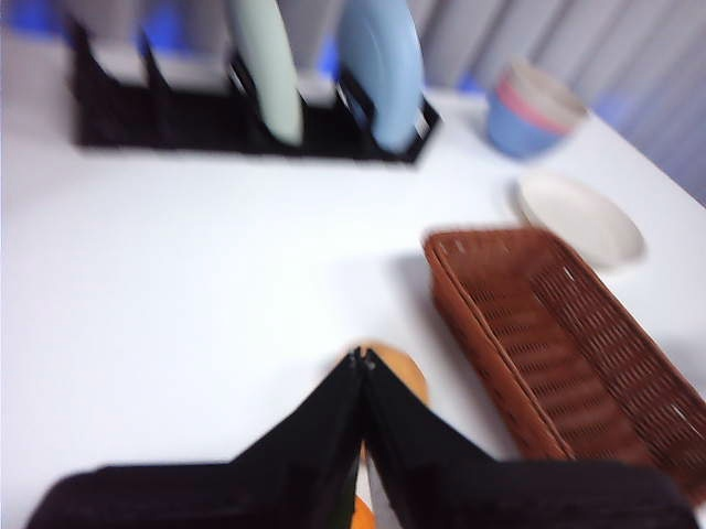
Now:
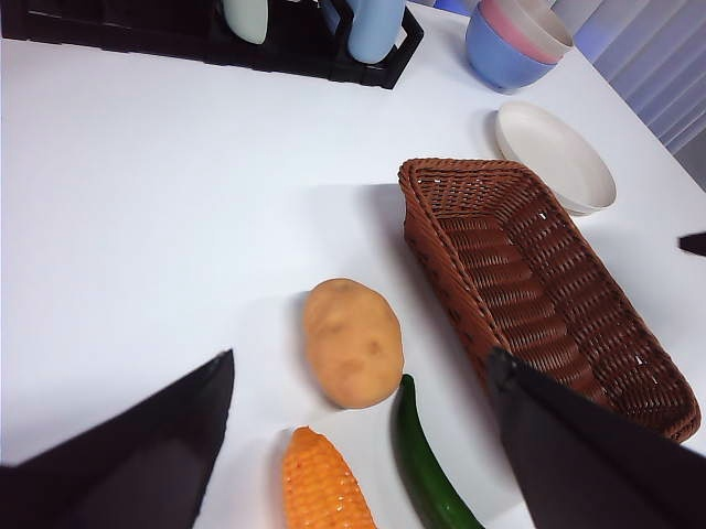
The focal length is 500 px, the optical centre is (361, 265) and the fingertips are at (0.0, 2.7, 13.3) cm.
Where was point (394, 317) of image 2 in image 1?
[420, 375]
